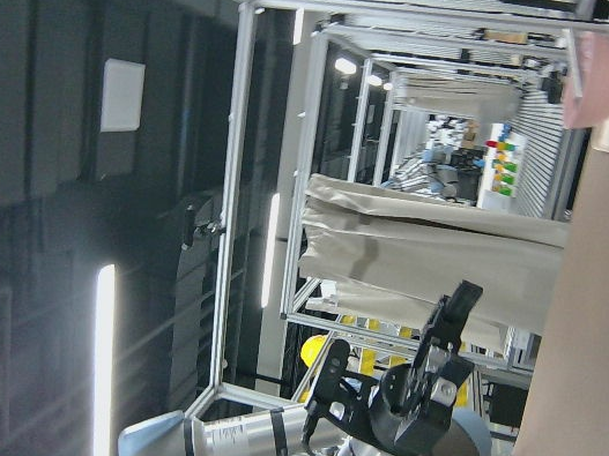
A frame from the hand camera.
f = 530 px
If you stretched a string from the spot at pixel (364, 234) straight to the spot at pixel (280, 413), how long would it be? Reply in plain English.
The segment joining the spot at pixel (364, 234) and the spot at pixel (280, 413) has a length of 1.13 metres.
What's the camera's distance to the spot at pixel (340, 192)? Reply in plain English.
The distance between the lens and the spot at pixel (340, 192) is 2.02 metres.
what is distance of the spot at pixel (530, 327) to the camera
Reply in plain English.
The camera sees the spot at pixel (530, 327) at a depth of 1.96 metres.
